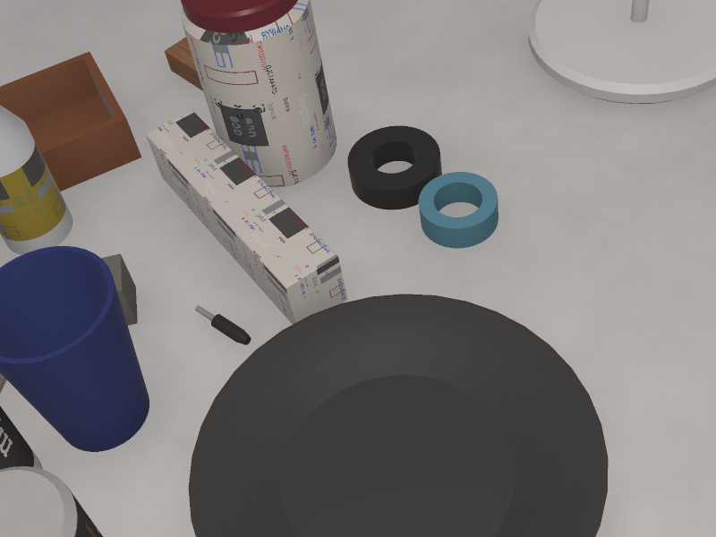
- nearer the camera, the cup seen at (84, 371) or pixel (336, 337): The cup seen at (84, 371).
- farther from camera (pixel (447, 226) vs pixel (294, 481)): Pixel (447, 226).
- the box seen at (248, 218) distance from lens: 63.7 centimetres.
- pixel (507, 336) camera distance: 58.3 centimetres.
